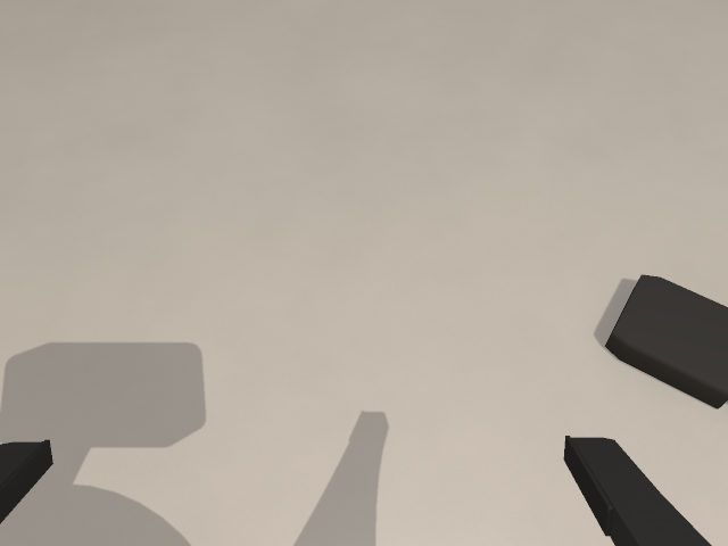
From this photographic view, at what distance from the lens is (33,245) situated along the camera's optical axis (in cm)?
24.9

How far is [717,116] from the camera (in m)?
0.307

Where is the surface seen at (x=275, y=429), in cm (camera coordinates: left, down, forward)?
(2.8, 4.9, 20.3)

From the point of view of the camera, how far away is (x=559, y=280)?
0.797 feet

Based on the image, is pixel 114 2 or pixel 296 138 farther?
pixel 114 2

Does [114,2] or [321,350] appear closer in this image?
[321,350]

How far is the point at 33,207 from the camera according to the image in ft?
0.858

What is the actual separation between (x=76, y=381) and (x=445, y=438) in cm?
12.1

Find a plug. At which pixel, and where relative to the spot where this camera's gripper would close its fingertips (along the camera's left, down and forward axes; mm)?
(675, 338), offset (-112, -6, 114)

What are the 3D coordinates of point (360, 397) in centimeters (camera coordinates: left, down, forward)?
(0.1, 4.1, 21.1)

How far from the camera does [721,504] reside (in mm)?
191

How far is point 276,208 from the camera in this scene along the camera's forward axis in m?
0.264

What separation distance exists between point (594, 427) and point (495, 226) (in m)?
0.089

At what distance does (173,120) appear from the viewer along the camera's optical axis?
0.298 m

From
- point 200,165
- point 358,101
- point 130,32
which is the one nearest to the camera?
point 200,165

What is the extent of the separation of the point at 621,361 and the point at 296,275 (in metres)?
0.119

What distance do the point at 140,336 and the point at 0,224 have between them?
8.4 centimetres

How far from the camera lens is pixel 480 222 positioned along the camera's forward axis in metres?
0.261
